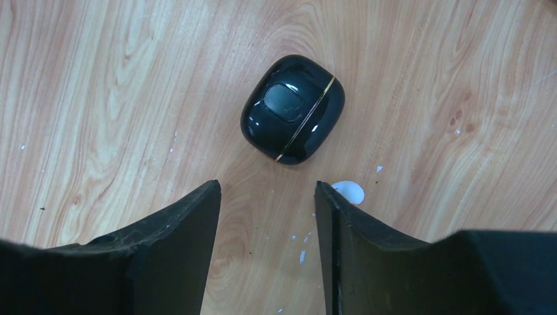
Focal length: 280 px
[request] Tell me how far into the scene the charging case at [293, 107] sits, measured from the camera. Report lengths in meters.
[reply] 0.14 m
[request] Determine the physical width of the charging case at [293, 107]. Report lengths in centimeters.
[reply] 4 cm
